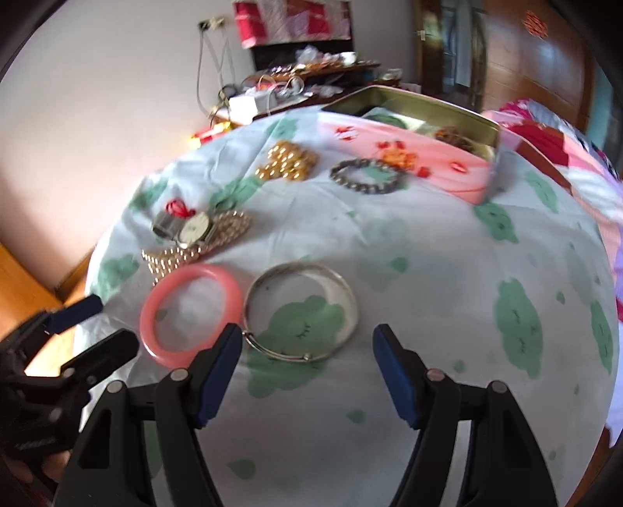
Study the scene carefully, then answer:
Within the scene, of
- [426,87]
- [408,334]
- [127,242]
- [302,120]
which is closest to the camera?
[408,334]

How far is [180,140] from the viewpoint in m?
1.182

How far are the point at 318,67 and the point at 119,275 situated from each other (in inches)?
56.78

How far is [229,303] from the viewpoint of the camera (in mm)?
145

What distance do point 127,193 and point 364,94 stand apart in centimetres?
148.9

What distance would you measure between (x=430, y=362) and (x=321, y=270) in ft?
0.292

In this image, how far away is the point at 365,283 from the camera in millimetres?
145

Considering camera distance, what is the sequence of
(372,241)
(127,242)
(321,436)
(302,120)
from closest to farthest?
(321,436)
(372,241)
(127,242)
(302,120)

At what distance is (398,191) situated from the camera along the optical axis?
0.642ft

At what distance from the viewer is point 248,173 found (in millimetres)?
242

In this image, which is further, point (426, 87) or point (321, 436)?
point (426, 87)

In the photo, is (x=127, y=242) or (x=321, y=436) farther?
(x=127, y=242)

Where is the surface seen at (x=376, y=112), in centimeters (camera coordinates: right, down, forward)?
(10.9, -23.3, 29.5)

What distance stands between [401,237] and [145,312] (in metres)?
0.193

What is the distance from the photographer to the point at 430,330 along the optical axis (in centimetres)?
12.0

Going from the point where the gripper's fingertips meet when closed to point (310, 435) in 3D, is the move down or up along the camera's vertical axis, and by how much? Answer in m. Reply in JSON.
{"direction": "down", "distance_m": 0.046}

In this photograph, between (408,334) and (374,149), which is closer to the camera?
(408,334)

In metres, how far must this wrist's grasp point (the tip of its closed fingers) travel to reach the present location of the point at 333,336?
0.016

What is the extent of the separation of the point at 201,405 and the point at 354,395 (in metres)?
0.075

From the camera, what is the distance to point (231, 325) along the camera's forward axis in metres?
0.107

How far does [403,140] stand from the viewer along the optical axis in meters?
0.187

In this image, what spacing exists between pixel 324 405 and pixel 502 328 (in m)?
0.119

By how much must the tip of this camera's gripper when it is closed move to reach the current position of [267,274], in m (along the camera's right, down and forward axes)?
(-0.025, -0.031, 0.027)

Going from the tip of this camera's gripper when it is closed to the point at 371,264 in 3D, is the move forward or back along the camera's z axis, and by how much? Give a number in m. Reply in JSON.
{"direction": "forward", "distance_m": 0.024}

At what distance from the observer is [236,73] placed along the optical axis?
1.089 m

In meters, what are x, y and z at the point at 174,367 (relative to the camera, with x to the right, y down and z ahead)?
(-0.078, 0.061, 0.119)

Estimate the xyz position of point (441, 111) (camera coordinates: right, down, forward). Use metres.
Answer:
(0.193, -0.216, 0.241)
